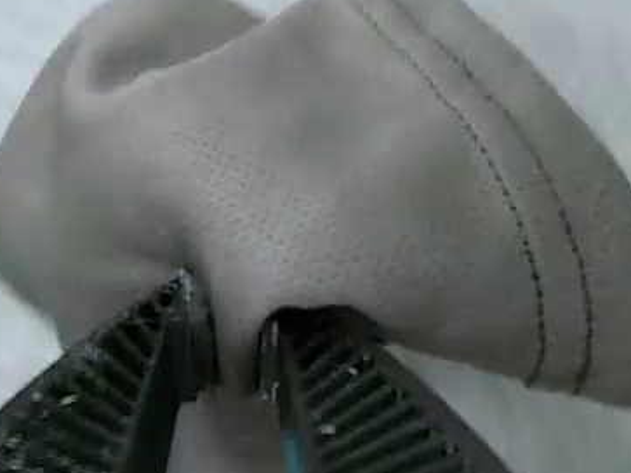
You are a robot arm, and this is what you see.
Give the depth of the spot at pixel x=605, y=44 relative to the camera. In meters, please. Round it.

Around 0.39 meters

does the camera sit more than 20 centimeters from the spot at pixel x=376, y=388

No

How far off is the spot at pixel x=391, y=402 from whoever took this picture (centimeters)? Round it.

Around 11 centimeters

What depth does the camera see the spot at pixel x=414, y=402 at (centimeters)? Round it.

Around 10 centimeters

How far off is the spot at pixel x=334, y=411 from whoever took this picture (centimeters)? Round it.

Around 10 centimeters

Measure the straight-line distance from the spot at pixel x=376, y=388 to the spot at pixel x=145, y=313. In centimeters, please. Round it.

Around 4 centimeters

